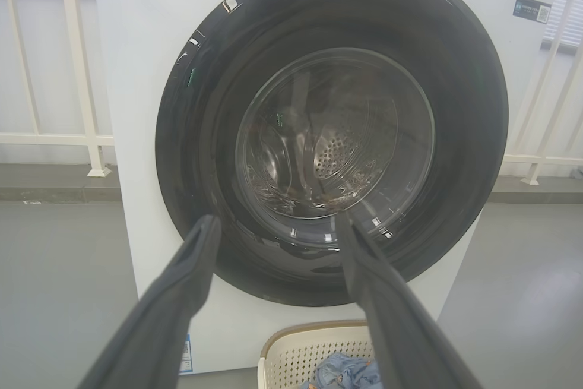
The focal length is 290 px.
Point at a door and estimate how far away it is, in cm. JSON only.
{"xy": [192, 139], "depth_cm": 35.6}
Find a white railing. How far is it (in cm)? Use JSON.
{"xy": [13, 138], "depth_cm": 112.3}
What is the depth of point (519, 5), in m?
0.387
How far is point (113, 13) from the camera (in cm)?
30.5
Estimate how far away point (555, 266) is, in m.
1.031
